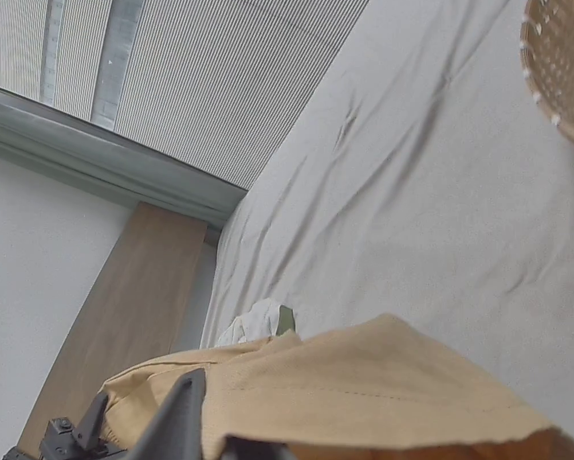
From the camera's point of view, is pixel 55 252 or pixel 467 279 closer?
pixel 467 279

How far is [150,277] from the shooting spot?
118.2 centimetres

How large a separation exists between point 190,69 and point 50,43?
2.391ft

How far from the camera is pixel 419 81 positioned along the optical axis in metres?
0.49

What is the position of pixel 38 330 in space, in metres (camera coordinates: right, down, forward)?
(-0.908, 0.400, 0.828)

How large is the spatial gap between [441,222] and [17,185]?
5.780ft

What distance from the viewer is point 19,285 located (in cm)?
87.5

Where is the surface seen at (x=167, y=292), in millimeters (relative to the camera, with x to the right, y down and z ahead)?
(-497, 270, 1180)

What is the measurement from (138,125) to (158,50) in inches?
15.74

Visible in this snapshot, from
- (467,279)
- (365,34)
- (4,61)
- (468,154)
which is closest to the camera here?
(467,279)

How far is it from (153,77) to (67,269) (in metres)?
0.95

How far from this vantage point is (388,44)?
642 mm

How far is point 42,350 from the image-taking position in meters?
0.80

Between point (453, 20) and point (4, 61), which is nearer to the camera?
point (453, 20)

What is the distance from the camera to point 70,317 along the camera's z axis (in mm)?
934

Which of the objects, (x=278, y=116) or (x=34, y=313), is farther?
(x=278, y=116)

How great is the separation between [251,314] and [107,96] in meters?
1.25

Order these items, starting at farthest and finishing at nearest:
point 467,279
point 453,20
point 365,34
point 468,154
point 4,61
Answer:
1. point 4,61
2. point 365,34
3. point 453,20
4. point 468,154
5. point 467,279

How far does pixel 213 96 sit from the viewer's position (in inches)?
47.61

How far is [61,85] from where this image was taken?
1103 mm

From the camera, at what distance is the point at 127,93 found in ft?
3.85

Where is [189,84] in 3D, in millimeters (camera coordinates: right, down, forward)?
(-404, -642, 1167)

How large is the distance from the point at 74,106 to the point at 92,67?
26.4 cm
